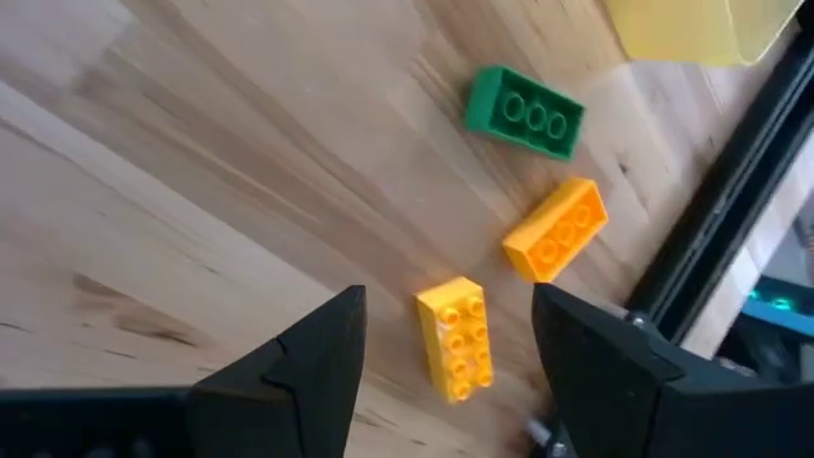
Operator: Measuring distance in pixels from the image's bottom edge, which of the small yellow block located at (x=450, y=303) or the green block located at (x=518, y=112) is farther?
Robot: the green block
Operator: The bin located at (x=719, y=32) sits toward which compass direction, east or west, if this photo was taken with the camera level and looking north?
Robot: east
